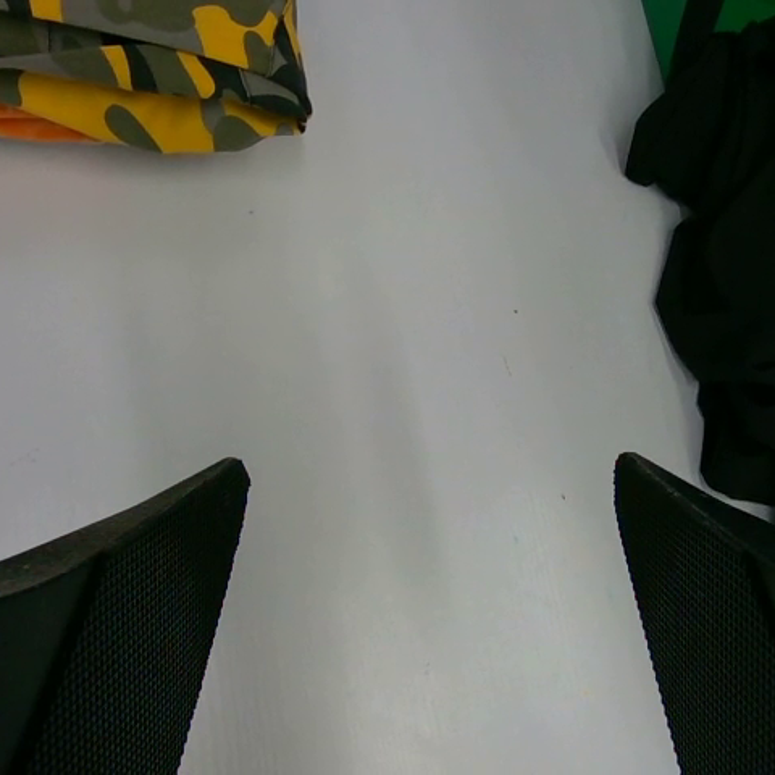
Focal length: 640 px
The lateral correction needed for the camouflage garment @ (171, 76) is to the left.
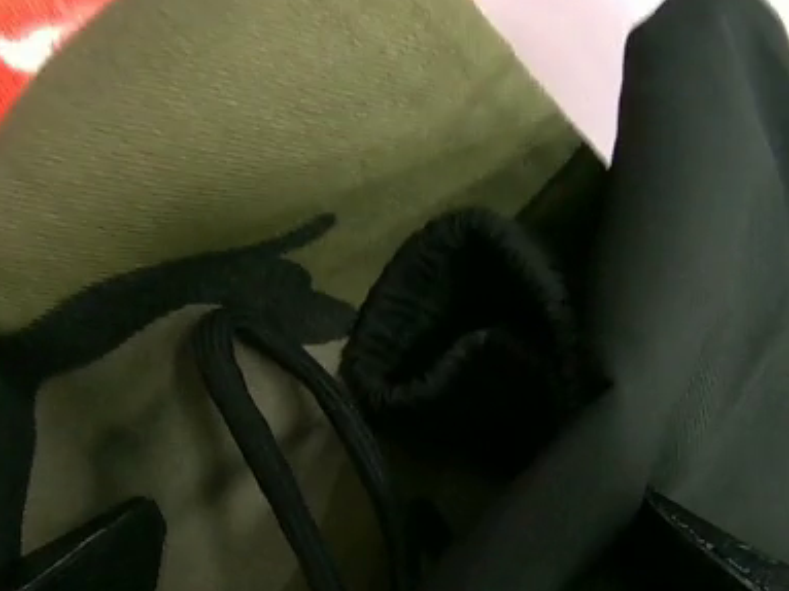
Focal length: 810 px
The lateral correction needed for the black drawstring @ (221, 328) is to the left.
